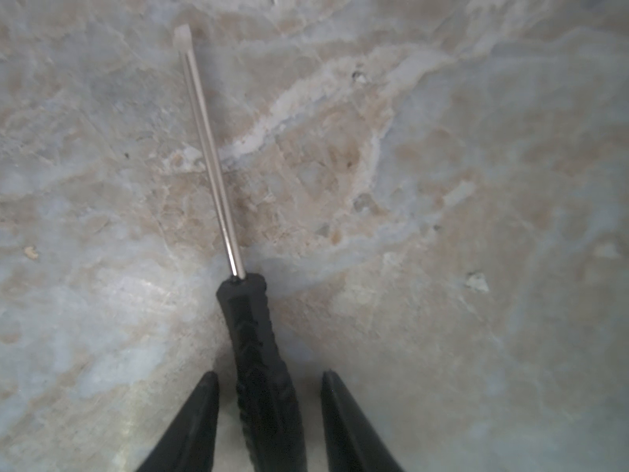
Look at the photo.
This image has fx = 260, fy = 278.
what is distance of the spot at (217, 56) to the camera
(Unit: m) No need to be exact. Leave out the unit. 0.08
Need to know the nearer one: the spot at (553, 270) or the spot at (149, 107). spot at (149, 107)
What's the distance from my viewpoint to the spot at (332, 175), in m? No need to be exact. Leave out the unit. 0.09
